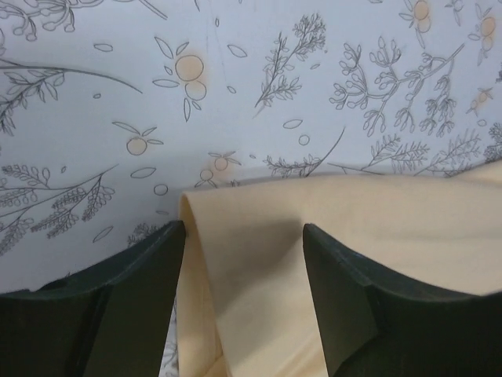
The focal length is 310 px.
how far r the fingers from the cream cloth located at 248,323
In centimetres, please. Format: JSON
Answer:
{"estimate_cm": 5.2}
